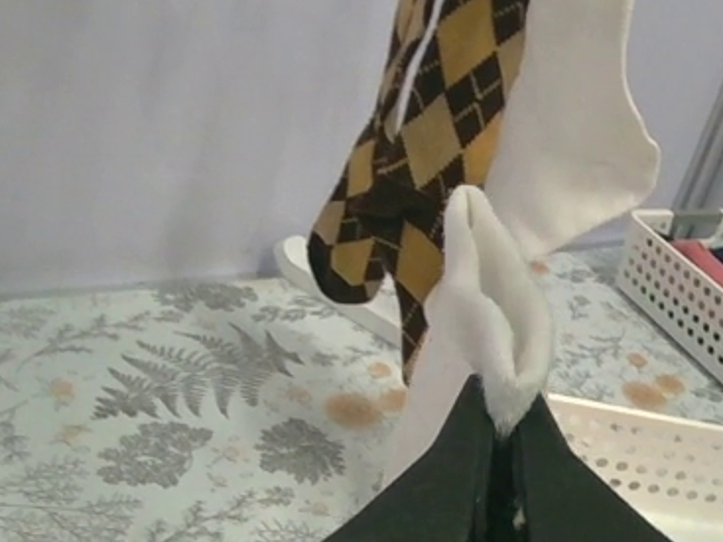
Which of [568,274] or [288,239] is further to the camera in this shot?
[568,274]

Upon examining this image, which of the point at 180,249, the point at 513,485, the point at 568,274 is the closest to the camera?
the point at 513,485

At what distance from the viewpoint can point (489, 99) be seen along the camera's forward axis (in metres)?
0.458

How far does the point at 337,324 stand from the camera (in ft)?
2.376

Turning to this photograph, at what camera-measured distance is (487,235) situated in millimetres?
153

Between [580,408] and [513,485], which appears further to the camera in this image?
[580,408]

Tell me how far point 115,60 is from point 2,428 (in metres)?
0.261

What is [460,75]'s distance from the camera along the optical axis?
1.479 ft

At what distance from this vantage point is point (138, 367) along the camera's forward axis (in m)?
0.635

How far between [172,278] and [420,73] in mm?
362

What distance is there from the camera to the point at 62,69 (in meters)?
0.627

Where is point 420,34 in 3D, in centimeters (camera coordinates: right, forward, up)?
(3.3, 46.0, 12.7)

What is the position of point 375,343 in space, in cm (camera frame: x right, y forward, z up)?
(1.4, 70.8, -6.0)

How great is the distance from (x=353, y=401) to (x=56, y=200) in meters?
0.264

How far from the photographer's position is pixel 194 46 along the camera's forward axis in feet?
2.155

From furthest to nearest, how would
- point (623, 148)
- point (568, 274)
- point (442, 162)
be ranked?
point (568, 274) → point (442, 162) → point (623, 148)

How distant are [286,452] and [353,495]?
0.057 meters

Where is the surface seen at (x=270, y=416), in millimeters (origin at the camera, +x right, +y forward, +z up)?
(-60, 610, -102)

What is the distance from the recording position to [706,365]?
2.489 feet

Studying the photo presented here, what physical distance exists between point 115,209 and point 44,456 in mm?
218

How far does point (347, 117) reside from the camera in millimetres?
745

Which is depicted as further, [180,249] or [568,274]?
[568,274]

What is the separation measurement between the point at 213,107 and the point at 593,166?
384 millimetres
